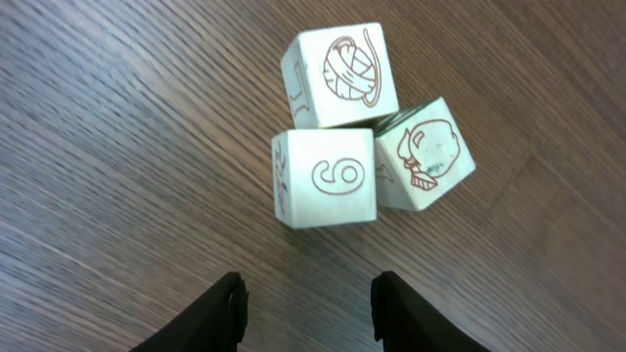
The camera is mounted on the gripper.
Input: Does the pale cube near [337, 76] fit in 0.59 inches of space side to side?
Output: no
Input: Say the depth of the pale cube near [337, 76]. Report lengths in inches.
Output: 3.9 inches
